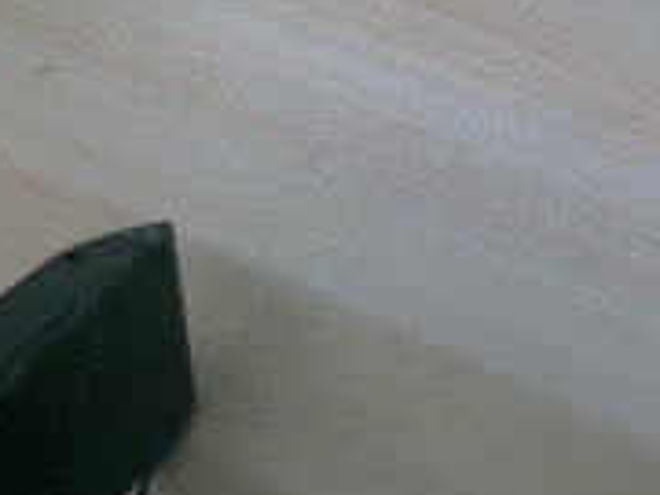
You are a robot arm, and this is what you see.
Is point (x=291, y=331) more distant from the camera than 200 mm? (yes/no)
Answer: no
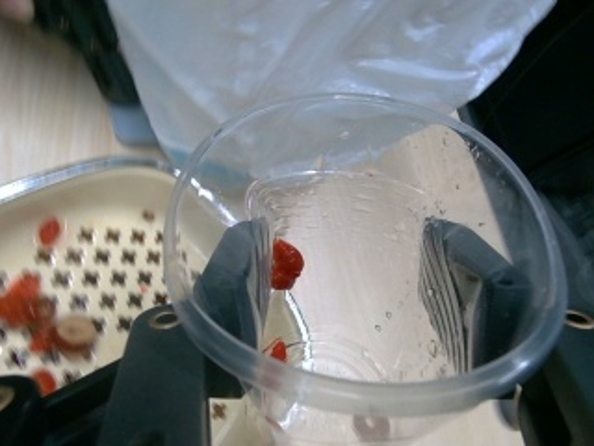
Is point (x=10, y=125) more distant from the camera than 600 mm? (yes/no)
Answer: no
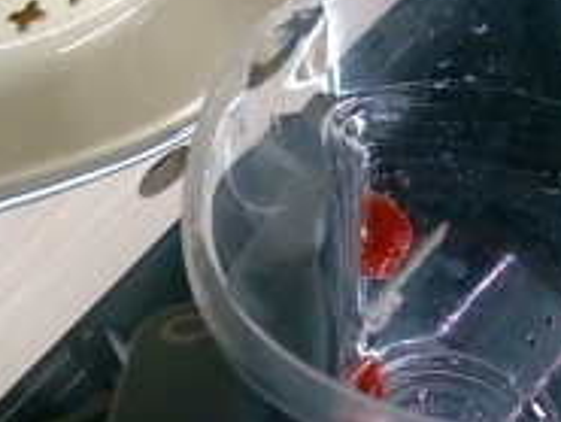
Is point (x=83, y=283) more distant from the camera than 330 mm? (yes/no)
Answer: yes
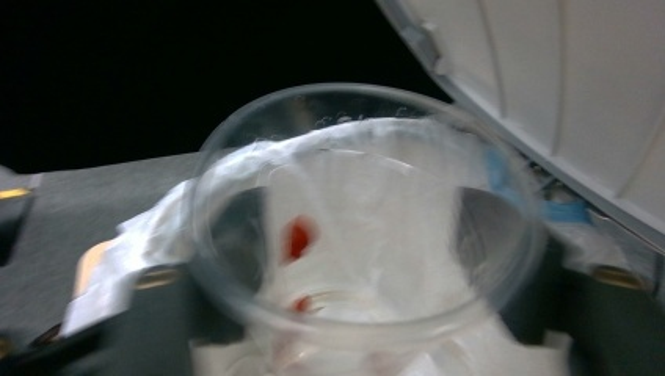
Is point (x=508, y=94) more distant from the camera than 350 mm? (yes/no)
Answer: no
